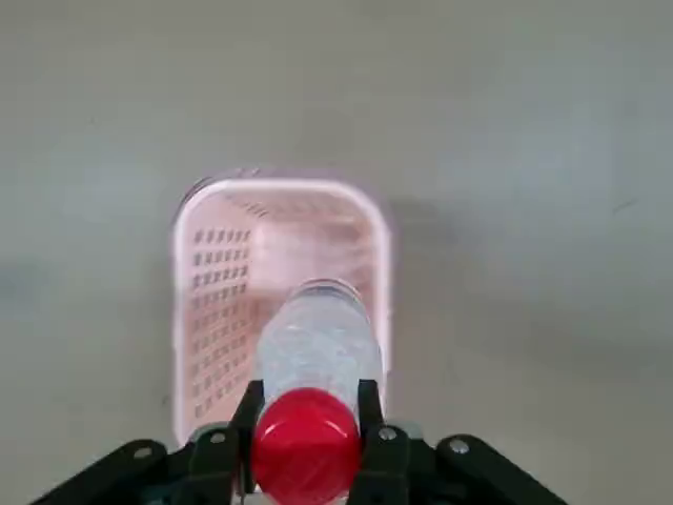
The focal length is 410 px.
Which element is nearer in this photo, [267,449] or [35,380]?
[267,449]

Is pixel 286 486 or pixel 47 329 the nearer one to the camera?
pixel 286 486

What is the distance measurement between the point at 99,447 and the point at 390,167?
0.57 m

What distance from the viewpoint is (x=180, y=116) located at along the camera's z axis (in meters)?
0.53

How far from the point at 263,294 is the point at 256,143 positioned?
0.19 metres

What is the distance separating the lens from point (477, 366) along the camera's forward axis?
0.51 m

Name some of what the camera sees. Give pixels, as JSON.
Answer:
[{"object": "clear bottle", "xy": [321, 342]}]

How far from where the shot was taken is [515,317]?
50.0cm

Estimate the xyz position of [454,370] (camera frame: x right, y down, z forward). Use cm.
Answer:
(14.8, 14.7, 51.3)

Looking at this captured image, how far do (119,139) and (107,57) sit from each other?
0.11 meters

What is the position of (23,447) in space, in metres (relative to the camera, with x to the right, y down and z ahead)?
(-0.461, 0.284, 0.594)

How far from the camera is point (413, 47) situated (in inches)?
19.33

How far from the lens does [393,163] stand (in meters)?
0.50

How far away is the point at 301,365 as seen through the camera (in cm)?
15.5

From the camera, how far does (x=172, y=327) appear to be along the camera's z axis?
0.55 meters

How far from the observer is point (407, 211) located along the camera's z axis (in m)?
0.51

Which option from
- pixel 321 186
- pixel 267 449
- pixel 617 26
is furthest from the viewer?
pixel 617 26

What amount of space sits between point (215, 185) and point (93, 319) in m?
0.37
